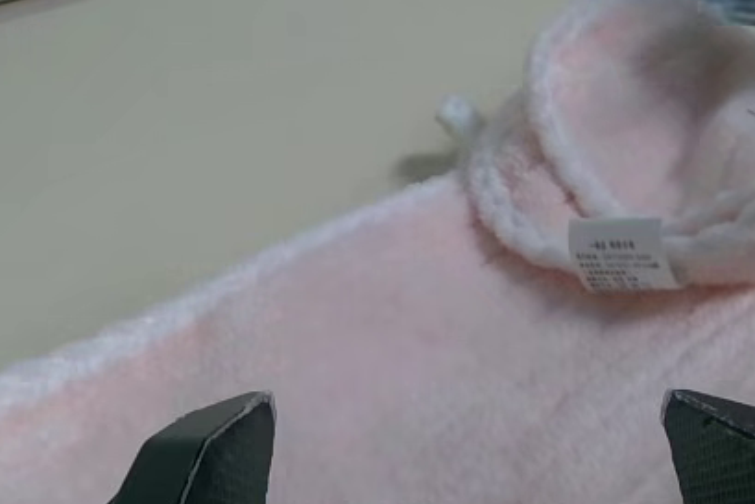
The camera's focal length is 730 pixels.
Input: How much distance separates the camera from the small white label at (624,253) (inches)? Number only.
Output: 6.5
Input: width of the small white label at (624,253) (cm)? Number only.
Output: 2.2
